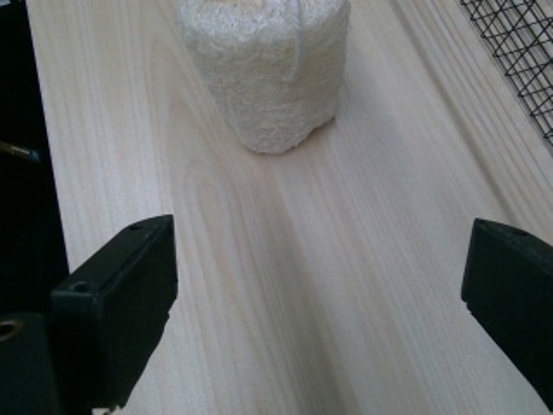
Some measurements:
Measured from the camera, the surface at 190,234 is 182 mm away.
The range from the camera to the surface at 405,353 is 163 mm.
Between the surface at 451,284 and the surface at 147,113, the distance is 176 mm.
The segment joining the surface at 405,353 and the surface at 190,234 has a length of 112 mm.
A string stretched from the surface at 460,303 to the surface at 132,35 would measure 227 mm.
The camera is separated from the surface at 132,35 by 220 mm.
